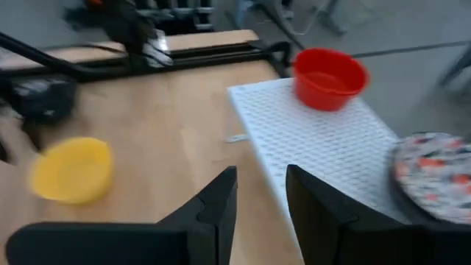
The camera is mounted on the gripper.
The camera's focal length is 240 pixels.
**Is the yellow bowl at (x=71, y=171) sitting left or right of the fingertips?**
Left.

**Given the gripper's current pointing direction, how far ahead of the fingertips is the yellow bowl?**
0.274 m.

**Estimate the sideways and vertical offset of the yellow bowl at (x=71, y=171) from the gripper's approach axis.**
Left 0.307 m; down 0.155 m.

